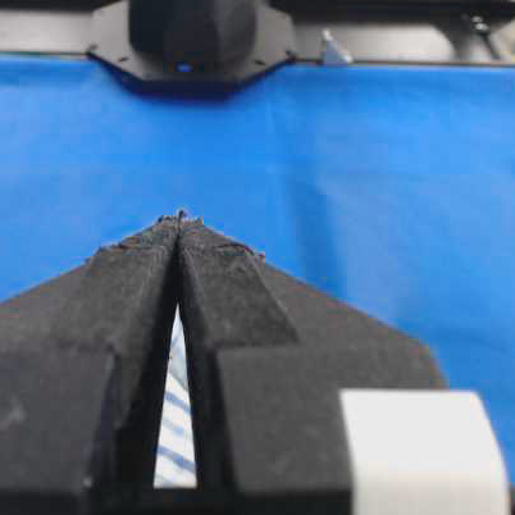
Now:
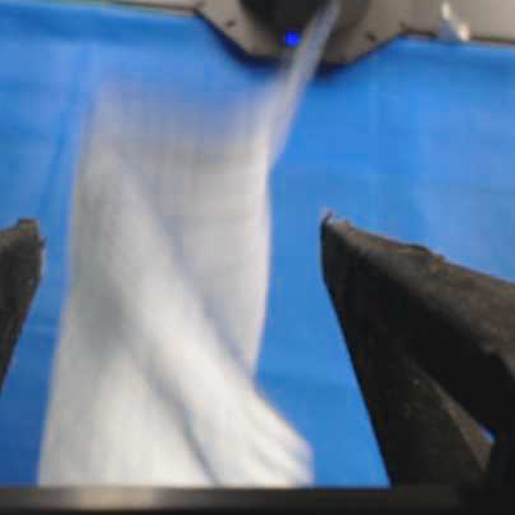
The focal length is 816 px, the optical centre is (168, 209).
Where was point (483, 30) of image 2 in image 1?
[364, 55]
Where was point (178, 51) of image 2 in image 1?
[73, 88]
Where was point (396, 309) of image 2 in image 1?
on the gripper
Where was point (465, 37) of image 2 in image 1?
[349, 60]
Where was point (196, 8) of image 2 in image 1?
[89, 51]
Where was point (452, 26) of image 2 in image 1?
[336, 49]
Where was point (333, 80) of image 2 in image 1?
[228, 99]
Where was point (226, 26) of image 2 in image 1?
[118, 61]
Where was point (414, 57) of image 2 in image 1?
[303, 81]
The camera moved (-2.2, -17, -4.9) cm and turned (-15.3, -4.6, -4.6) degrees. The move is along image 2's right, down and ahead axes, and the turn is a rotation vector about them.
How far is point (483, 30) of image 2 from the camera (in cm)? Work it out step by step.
Match in image 1: (364, 55)
Lens distortion: small
Corrected for the turn = (364, 55) rotated by (15.3, 4.6, 4.6) degrees = (479, -174)
Disparity in y = -174 - 30 = -204 px
Pixels from centre = -174 - 209 = -383 px
Depth = (focal length · move down - pixels from centre · move ahead) / disparity = (816 · (-17) - (-383) · (-4.9)) / (-204) = (-13872 - 1876.7) / (-204) = -15748.7 / (-204) = 77.2 cm
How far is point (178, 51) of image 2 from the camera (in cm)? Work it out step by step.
Match in image 1: (73, 88)
Lens distortion: small
Corrected for the turn = (73, 88) rotated by (15.3, 4.6, 4.6) degrees = (154, -154)
Disparity in y = -154 - 51 = -205 px
Pixels from centre = -154 - 209 = -363 px
Depth = (focal length · move down - pixels from centre · move ahead) / disparity = (816 · (-17) - (-363) · (-4.9)) / (-205) = (-13872 - 1778.7) / (-205) = -15650.7 / (-205) = 76.3 cm
